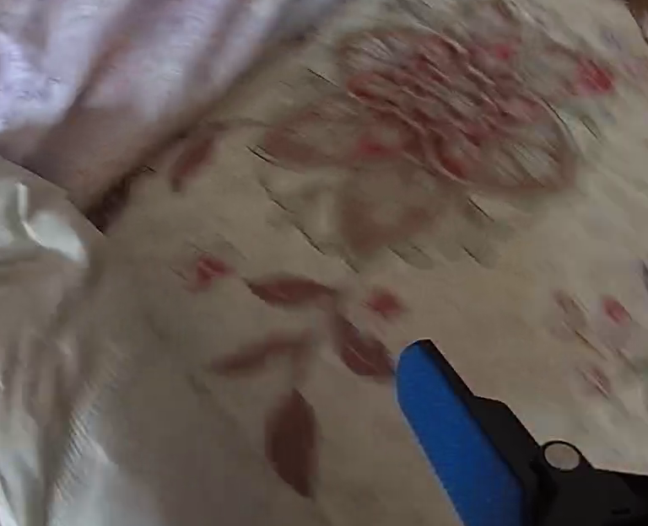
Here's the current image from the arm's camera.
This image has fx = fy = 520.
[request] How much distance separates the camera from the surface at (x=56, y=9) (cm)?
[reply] 17.1cm
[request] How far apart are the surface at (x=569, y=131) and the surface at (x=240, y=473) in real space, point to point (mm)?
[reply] 169mm
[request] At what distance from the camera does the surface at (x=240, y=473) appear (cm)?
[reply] 14.1cm
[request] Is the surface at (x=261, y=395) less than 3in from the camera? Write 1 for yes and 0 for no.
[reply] 0
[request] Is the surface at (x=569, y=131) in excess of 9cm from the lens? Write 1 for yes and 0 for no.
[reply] 1
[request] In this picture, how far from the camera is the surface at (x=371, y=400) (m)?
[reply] 0.148m
